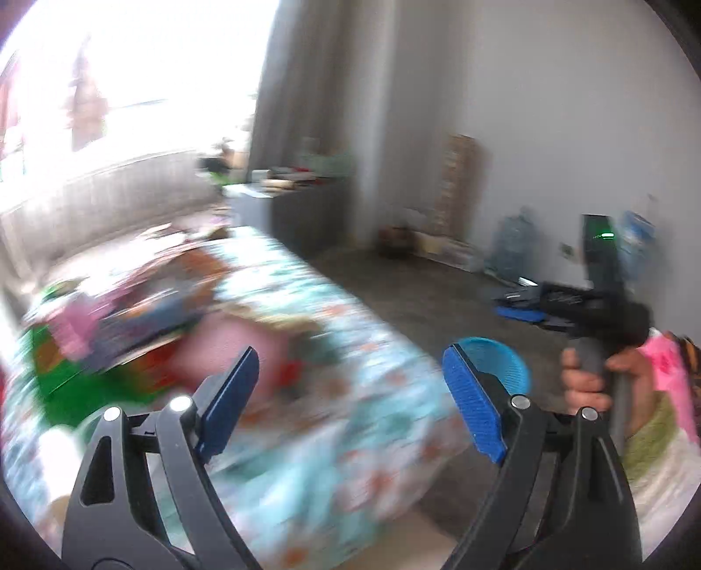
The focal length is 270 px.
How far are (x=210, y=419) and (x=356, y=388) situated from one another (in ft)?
0.685

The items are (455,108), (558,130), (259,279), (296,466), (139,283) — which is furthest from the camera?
(455,108)

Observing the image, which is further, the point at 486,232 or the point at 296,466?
the point at 486,232

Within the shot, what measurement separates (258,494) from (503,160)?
1.946 meters

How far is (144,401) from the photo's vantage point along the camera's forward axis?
0.188m

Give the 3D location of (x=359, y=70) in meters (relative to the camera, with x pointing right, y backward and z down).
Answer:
(0.038, -1.253, -1.246)

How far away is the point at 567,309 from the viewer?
6.21 inches

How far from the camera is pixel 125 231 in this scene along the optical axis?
1.625 metres

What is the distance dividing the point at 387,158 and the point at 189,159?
1.663 metres

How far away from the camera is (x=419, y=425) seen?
22.4 cm

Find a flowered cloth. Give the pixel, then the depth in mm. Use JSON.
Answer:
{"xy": [333, 439], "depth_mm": 203}

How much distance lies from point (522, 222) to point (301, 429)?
1640mm

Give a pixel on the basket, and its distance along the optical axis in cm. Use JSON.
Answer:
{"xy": [508, 364], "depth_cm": 69.6}

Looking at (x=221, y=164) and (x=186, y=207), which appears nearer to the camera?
(x=221, y=164)

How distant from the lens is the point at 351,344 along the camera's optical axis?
0.312 metres

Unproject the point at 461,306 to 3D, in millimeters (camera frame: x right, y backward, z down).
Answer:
(538, -1258, 136)

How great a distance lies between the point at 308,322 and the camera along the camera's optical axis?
0.324 m

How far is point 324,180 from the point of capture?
1.425m

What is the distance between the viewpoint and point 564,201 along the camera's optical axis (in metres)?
1.280
